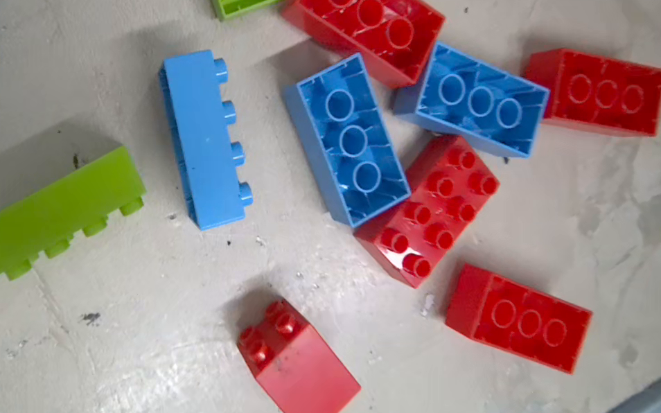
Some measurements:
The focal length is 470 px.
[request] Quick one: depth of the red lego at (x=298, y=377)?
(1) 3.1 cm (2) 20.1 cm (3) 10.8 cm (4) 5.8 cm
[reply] (2)
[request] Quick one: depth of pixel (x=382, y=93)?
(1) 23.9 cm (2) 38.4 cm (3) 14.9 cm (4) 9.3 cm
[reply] (1)
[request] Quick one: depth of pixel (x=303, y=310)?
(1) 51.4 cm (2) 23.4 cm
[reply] (2)
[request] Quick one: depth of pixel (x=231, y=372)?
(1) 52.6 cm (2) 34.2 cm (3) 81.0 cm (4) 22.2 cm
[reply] (4)
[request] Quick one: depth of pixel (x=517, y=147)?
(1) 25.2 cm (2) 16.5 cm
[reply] (1)
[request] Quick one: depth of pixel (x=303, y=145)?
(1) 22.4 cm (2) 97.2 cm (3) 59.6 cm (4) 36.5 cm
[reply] (1)
